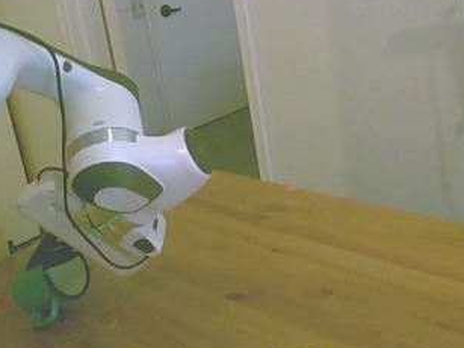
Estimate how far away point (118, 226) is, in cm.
79.2
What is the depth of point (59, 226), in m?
0.825
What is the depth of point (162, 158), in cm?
72.8
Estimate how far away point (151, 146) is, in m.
0.726
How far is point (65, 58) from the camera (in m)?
0.705
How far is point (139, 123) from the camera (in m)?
0.753
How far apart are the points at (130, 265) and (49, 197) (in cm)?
16.3
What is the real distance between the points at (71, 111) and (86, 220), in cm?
16.9
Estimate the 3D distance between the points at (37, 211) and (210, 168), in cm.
24.7
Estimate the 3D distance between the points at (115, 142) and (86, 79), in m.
0.094
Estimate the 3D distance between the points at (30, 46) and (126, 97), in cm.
14.3
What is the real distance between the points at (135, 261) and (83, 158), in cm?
24.4
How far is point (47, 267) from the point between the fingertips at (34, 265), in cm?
2.9
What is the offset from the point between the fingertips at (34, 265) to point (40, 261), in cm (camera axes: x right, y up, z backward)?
1.8, 1.2, 2.1
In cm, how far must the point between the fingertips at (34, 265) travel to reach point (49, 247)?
6.3
